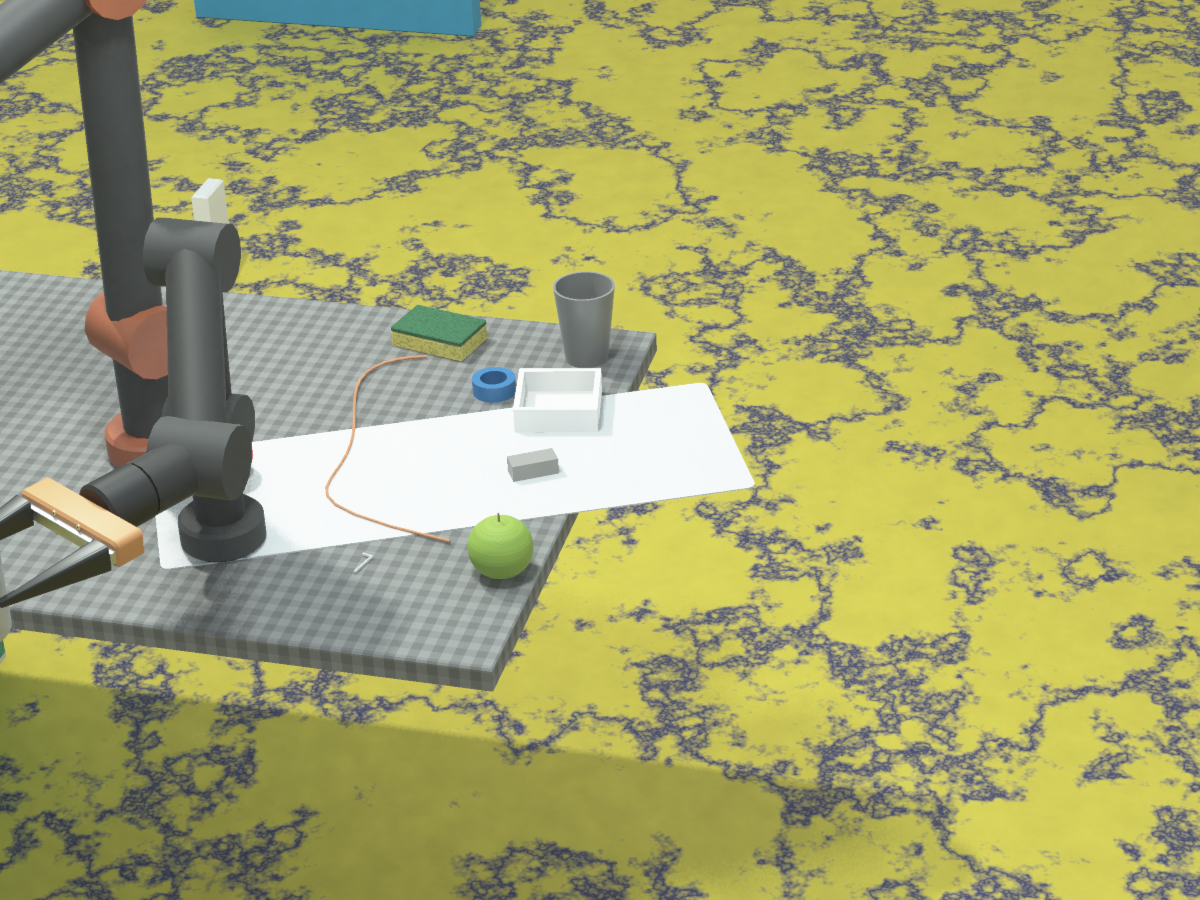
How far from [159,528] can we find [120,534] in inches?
20.88

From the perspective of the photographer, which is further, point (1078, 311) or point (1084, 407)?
point (1078, 311)

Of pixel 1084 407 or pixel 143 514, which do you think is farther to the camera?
pixel 1084 407

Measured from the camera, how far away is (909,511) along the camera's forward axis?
388.5cm

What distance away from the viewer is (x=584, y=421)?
9.395 ft

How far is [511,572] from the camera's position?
102.52 inches

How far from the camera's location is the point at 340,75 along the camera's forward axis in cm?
540.5

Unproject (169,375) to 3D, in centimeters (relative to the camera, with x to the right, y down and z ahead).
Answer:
(-40.9, -7.1, 239.5)

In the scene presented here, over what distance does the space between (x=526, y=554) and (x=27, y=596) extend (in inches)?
24.09

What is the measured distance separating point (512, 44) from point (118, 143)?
294.9cm

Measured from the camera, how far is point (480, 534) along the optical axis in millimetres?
2599

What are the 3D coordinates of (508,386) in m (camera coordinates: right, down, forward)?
(-0.106, -0.074, 2.934)

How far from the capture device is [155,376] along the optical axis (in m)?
2.771

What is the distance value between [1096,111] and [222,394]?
3125 mm

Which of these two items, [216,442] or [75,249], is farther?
[75,249]

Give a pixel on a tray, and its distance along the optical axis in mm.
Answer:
(558, 400), 2927 mm

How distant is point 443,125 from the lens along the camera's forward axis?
516.7 centimetres

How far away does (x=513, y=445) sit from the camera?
9.355ft
